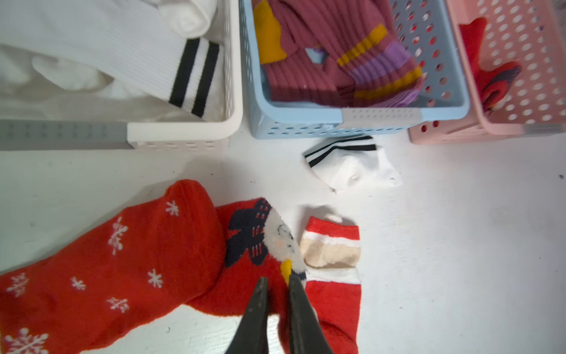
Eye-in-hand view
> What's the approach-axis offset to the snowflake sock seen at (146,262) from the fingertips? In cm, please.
approx. 4.6 cm
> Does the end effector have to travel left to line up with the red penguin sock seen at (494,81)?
no
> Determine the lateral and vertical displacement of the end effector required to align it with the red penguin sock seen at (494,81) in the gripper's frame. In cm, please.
right 30.0 cm, up 7.1 cm
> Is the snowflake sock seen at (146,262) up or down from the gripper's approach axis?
down
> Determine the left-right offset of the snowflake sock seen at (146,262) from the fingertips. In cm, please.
left 10.3 cm
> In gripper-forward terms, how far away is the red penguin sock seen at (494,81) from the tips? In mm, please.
approx. 239 mm
